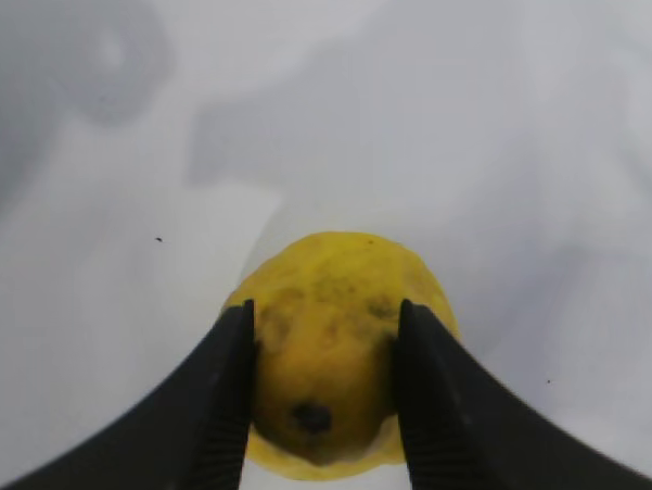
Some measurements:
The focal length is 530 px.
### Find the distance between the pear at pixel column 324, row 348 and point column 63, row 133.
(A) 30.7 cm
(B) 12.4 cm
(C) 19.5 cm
B

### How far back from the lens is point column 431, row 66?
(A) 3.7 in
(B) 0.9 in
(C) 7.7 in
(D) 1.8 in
C

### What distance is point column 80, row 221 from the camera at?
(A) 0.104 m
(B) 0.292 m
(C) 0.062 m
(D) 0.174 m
D

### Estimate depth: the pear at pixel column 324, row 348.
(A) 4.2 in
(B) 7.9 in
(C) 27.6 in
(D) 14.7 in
A

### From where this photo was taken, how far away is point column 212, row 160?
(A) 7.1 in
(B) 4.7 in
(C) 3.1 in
A

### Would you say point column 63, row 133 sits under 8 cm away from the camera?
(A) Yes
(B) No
B

